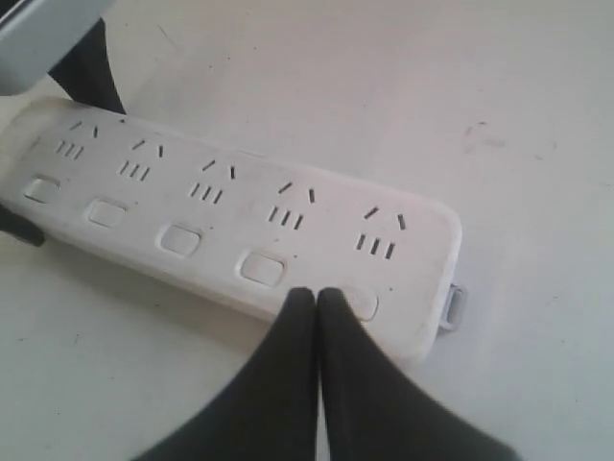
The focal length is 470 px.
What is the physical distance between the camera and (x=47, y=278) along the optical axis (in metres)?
0.249

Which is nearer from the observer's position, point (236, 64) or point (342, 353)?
point (342, 353)

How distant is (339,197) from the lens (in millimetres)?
190

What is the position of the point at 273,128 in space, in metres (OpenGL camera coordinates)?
(-0.018, 0.045, -0.269)

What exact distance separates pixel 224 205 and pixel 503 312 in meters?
0.125

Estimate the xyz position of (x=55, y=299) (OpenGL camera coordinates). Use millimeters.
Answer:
(-128, -47, -243)

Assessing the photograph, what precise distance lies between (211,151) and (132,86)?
12.8 cm

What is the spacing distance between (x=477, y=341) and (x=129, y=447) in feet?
0.499

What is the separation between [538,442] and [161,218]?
16.9cm

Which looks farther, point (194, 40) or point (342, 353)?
point (194, 40)

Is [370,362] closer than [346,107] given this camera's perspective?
Yes

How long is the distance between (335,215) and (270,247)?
28 mm

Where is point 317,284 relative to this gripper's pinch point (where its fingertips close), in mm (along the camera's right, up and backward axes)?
(5, 4, -53)

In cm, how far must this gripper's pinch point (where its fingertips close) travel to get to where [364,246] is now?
6.5

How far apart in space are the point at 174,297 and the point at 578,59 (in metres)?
0.248

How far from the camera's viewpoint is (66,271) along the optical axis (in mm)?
250

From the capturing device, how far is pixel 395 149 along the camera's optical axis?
247 mm

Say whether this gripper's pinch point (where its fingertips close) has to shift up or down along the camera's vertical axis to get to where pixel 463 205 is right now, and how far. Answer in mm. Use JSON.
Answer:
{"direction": "up", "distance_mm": 33}

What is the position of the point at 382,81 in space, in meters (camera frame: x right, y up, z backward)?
(0.043, 0.072, -0.269)

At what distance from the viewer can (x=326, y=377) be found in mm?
82

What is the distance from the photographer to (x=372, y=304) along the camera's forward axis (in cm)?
16.7

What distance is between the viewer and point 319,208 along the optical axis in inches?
7.41

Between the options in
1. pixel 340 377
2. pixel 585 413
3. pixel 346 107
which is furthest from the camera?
pixel 346 107

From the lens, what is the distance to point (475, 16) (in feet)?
0.928

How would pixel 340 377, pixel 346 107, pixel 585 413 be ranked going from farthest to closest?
pixel 346 107
pixel 585 413
pixel 340 377

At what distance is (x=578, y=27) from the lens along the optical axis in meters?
0.270

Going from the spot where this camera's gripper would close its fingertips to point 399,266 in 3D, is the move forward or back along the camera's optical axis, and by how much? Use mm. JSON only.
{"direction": "forward", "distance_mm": 53}
